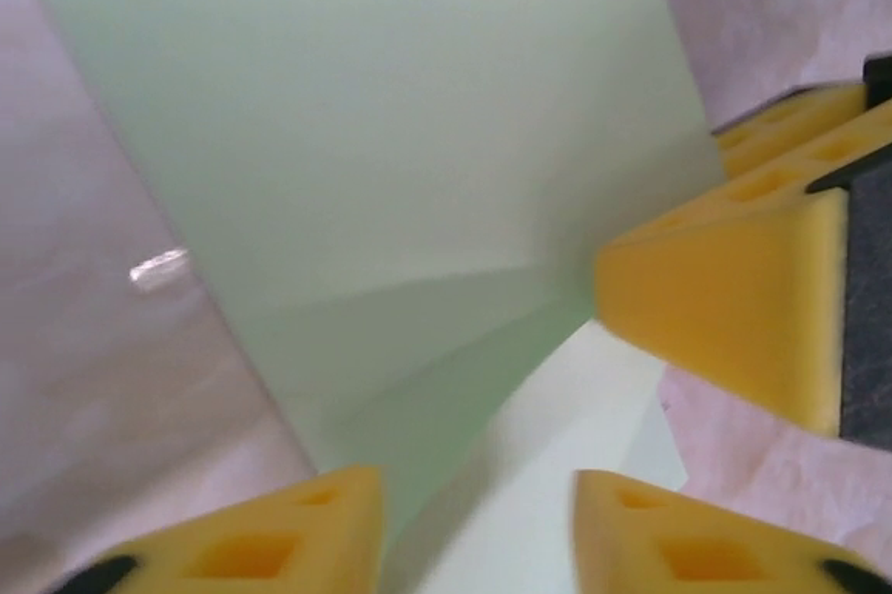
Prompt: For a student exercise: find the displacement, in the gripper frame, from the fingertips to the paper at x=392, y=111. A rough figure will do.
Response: 2 cm to the left, 5 cm up and 6 cm forward, gripper frame.

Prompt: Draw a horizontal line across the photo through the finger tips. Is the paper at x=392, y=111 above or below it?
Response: The paper at x=392, y=111 appears above the finger tips in the photo.

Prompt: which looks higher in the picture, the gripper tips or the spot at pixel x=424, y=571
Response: In the picture, the gripper tips appear higher than the spot at pixel x=424, y=571.

